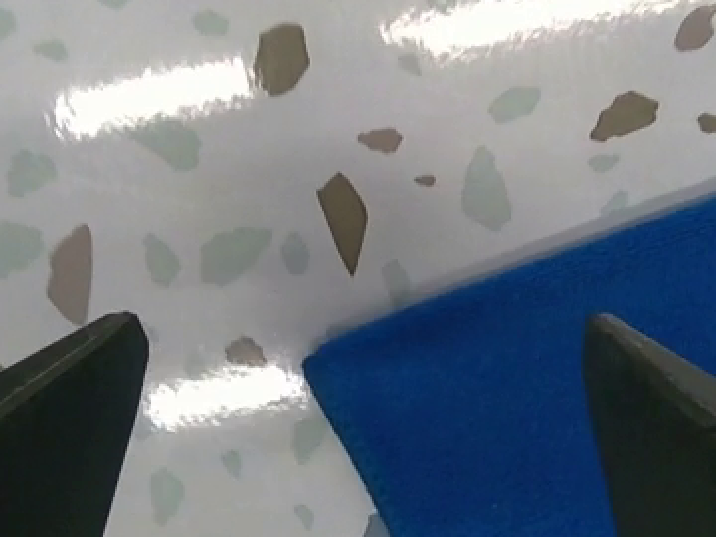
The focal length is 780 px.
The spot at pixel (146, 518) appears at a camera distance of 22.7 centimeters.
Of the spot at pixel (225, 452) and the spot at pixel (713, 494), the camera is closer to the spot at pixel (713, 494).
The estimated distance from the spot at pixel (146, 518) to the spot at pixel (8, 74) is 12.6 centimeters.
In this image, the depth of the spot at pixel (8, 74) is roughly 19.9 centimeters.
